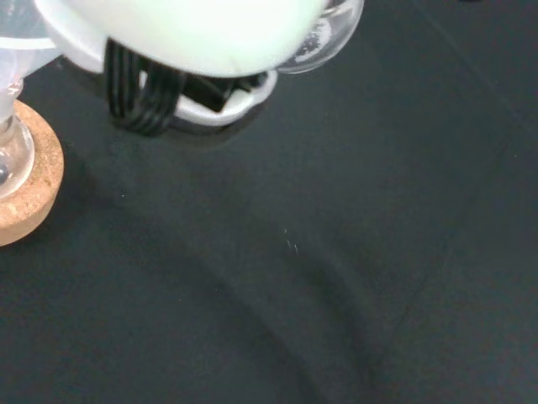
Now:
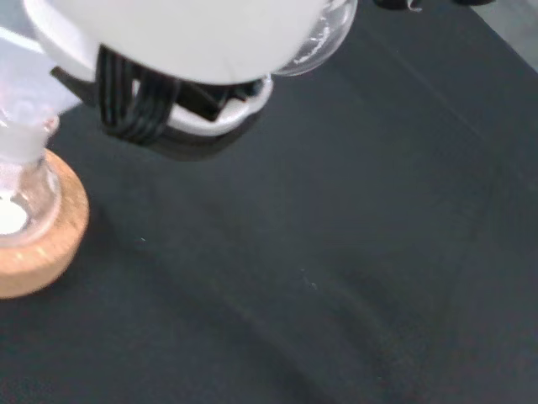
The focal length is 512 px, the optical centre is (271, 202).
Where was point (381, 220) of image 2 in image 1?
[374, 182]
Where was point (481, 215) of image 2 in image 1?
[482, 177]
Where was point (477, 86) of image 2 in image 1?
[498, 38]
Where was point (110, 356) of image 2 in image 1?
[85, 310]
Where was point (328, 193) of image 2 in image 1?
[320, 152]
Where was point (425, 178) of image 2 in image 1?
[427, 138]
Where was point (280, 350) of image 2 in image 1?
[256, 309]
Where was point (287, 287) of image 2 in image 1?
[268, 247]
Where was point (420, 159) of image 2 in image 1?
[424, 117]
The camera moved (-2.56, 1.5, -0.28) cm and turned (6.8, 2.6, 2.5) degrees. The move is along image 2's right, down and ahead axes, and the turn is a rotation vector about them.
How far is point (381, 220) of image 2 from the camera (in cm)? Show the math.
Same point in image 1: (374, 182)
Lens distortion: small
Corrected for the turn = (374, 182) rotated by (-6.8, -2.6, -2.5) degrees = (351, 239)
Parallax in x = 351 - 381 = -30 px
Pixels from centre = 351 - 271 = 80 px
Depth = (focal length · move right - pixels from centre · move ahead) / parallax = (512 · (-2.56) - 80 · (-0.28)) / (-30) = (-1310.72 - (-22.4)) / (-30) = -1288.32 / (-30) = 42.9 cm
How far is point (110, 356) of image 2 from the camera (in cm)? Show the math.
Same point in image 1: (85, 310)
Lens distortion: small
Corrected for the turn = (85, 310) rotated by (-6.8, -2.6, -2.5) degrees = (58, 387)
Parallax in x = 58 - 110 = -52 px
Pixels from centre = 58 - 271 = -213 px
Depth = (focal length · move right - pixels from centre · move ahead) / parallax = (512 · (-2.56) - (-213) · (-0.28)) / (-52) = (-1310.72 - 59.64) / (-52) = -1370.36 / (-52) = 26.4 cm
